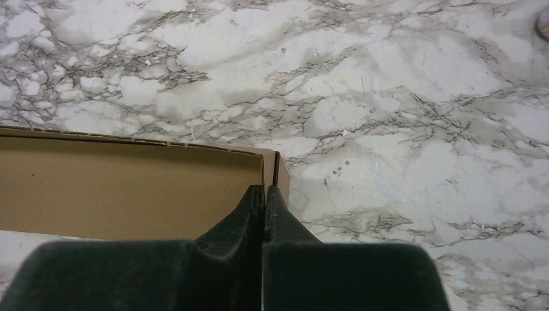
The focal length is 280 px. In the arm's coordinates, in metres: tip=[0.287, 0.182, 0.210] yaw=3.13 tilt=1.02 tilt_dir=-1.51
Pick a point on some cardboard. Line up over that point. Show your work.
Cardboard: pixel (103, 187)
Going straight down, the gripper lands at: (291, 195)
Gap right in the image ~ -0.118 m
Gap up in the image ~ 0.005 m
Image right, in the arm's axes = (cos(yaw), sin(yaw)) = (cos(3.13), sin(3.13)) = (-1.000, 0.012)
Image up, in the arm's axes = (-sin(yaw), cos(yaw)) = (-0.012, -1.000)
Move = gap right * image right + gap up * image up = -0.118 * (-1.000, 0.012) + 0.005 * (-0.012, -1.000) = (0.118, -0.006) m
Target = tip + move = (0.287, 0.182) + (0.118, -0.006) = (0.405, 0.176) m
Length of the move = sqrt(0.118**2 + (-0.006)**2) = 0.118 m
Already lined up (within 0.02 m)? 0.118 >= 0.02, so no
